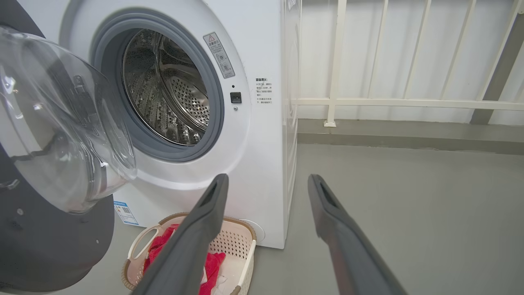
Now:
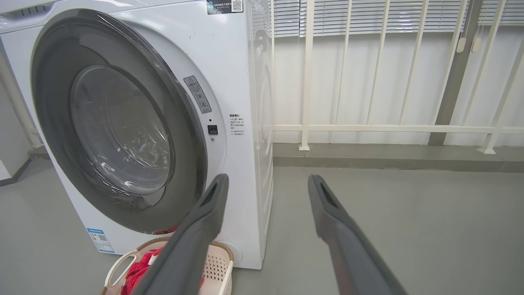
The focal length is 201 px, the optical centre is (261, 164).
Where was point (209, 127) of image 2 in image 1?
[232, 94]
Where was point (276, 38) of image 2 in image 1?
out of view
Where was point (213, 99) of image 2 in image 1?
[237, 61]
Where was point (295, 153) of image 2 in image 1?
[320, 129]
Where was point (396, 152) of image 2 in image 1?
[433, 130]
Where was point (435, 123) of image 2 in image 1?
[483, 98]
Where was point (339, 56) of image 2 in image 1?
[376, 18]
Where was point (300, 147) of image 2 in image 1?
[326, 123]
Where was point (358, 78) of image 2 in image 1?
[397, 45]
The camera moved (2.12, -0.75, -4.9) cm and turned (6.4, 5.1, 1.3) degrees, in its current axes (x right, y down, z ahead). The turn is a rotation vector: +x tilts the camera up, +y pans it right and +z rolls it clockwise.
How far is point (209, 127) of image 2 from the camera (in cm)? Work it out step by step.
Same point in image 1: (232, 94)
Lens distortion: small
Corrected for the turn = (232, 94) rotated by (-6.4, -5.1, -1.3) degrees = (213, 118)
Parallax in y = 118 - 127 = -9 px, too small to triangulate
Depth by eye: about 46.4 cm
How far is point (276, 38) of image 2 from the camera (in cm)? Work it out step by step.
Same point in image 1: out of view, so can't triangulate
Depth by eye: about 118.9 cm
